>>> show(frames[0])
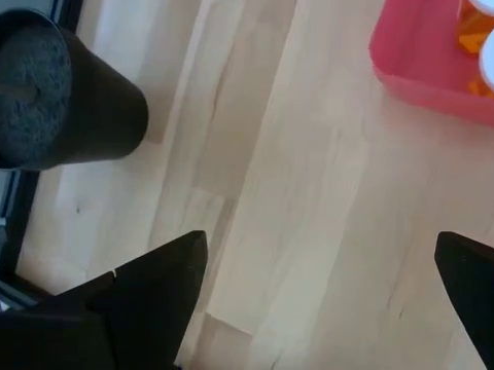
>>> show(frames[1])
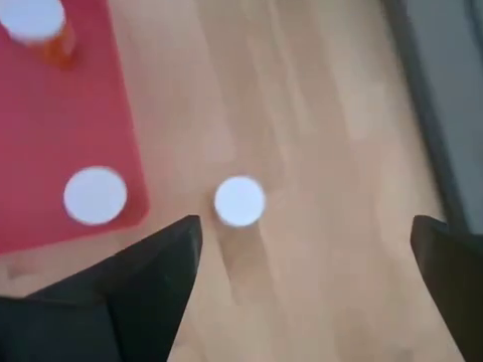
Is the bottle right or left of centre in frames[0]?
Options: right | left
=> right
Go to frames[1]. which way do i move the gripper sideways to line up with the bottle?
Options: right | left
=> left
